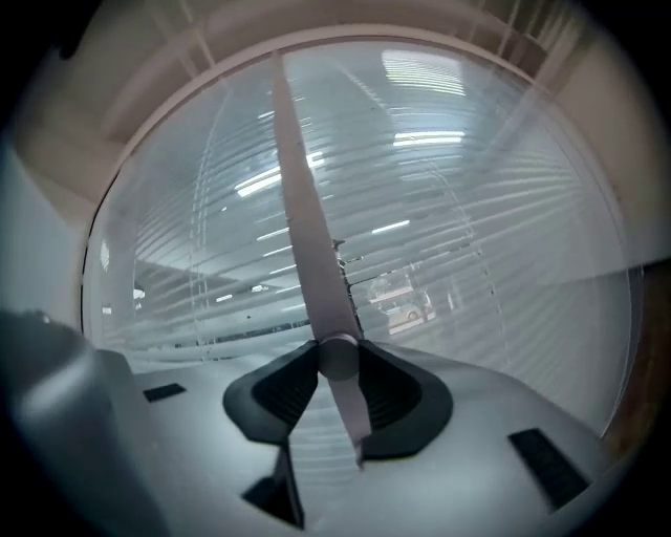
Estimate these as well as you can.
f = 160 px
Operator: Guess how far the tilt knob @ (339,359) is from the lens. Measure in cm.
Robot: ~10.6 centimeters
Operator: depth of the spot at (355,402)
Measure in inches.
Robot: ~4.4 inches
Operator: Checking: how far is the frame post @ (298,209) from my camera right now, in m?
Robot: ~0.138 meters
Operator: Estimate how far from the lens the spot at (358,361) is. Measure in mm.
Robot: ~105 millimeters
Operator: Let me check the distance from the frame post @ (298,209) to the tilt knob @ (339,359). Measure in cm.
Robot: ~13.0 centimeters
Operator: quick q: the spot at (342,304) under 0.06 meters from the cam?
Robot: no
